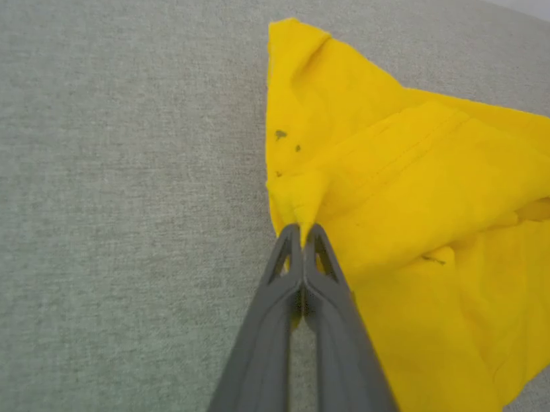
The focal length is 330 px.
1. Camera-to-surface at (163, 254) range?
[A] 8 centimeters
[B] 13 centimeters
[C] 5 centimeters
[D] 3 centimeters
B
2. Depth reading at the surface at (260, 67)?
[A] 18 centimeters
[B] 6 centimeters
[C] 10 centimeters
[D] 32 centimeters
A
3. Can you tell how far the surface at (118, 284) is from the camera?
[A] 23 centimeters
[B] 12 centimeters
[C] 42 centimeters
[D] 7 centimeters
B
4. At what distance from the camera does the garment at (455, 221) appear?
[A] 20 centimeters
[B] 29 centimeters
[C] 42 centimeters
[D] 14 centimeters
D
5. From this vantage point, how far off is the surface at (531, 247)?
[A] 8 centimeters
[B] 16 centimeters
B
